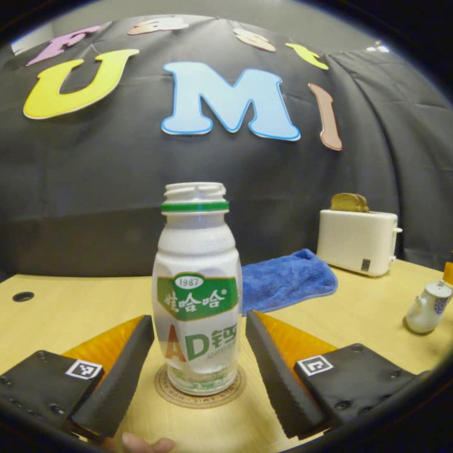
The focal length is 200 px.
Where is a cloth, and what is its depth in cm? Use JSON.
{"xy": [289, 279], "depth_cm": 34.7}
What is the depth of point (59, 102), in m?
0.328
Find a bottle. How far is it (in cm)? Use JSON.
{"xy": [196, 288], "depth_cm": 9.8}
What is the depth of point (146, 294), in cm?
38.6
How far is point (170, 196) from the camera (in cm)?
10.7
